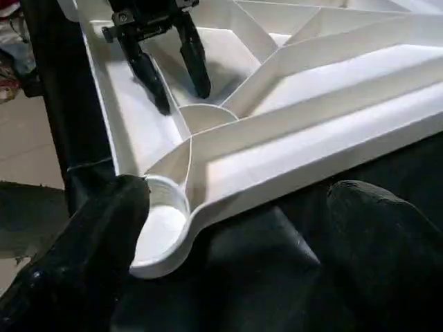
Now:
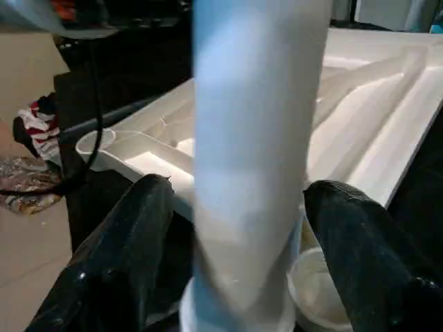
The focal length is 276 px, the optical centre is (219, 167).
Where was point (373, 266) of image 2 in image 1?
on the gripper
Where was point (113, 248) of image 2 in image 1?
on the gripper
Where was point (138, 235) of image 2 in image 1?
on the gripper
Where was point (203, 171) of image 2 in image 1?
moved
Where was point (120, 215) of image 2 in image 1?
on the gripper
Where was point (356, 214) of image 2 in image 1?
on the gripper
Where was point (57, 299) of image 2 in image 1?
on the gripper
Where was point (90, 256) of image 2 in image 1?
on the gripper
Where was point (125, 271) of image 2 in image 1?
on the gripper
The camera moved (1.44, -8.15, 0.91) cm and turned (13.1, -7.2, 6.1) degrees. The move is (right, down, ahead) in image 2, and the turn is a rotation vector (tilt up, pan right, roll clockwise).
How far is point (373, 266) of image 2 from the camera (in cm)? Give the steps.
In image 1: it moves with the camera, so can't triangulate
Depth by eye ≈ 6.3 cm
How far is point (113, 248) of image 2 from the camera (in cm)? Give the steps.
In image 1: it moves with the camera, so can't triangulate
Depth by eye ≈ 6.3 cm
